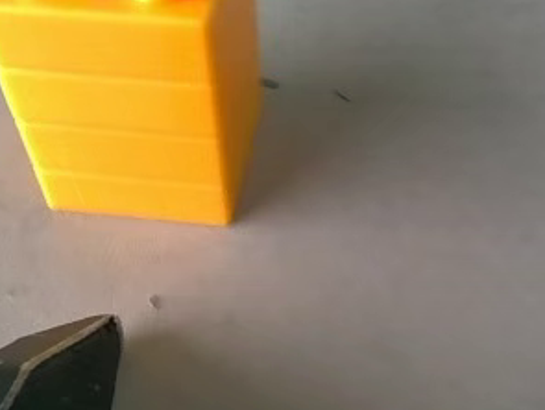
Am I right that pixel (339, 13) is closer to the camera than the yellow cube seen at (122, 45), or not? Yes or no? No
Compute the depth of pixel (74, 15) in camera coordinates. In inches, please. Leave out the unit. 3.9
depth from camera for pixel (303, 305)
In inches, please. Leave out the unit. 4.3
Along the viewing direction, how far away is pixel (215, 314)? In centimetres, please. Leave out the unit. 10.9
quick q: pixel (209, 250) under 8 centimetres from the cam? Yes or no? No
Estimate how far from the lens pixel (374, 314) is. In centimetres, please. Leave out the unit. 10.7
